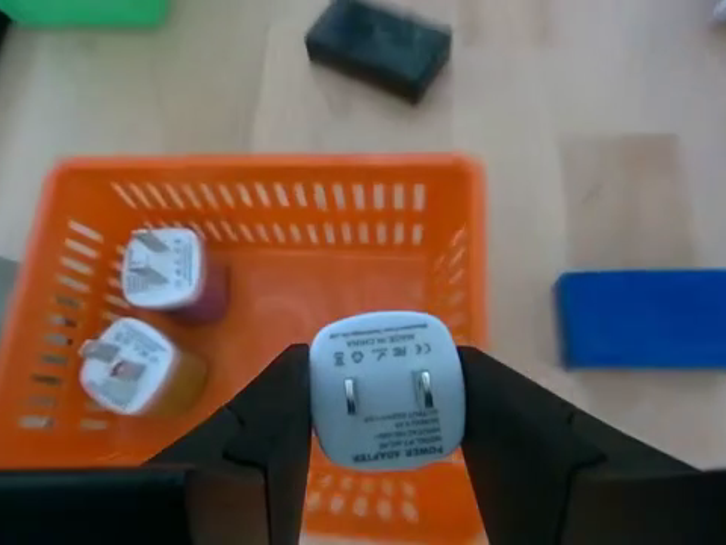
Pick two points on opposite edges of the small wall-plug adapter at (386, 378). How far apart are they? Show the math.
Physical span ≈ 3.0 cm
Opposite edges: (384, 312), (390, 468)
Span in pixels = √((390 − 384)² + (468 − 312)²) = 156 px
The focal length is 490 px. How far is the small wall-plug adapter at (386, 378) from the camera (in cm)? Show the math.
Distance = focal length × physical span / span in pixels = 490 × 3.0 / 156 = 9.4 cm
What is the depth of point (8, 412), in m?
0.147
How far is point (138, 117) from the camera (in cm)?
23.9
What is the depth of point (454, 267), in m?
0.160
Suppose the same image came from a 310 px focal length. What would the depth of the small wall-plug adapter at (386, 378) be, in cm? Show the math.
Distance = focal length × physical span / span in pixels = 310 × 3.0 / 156 = 6.0 cm
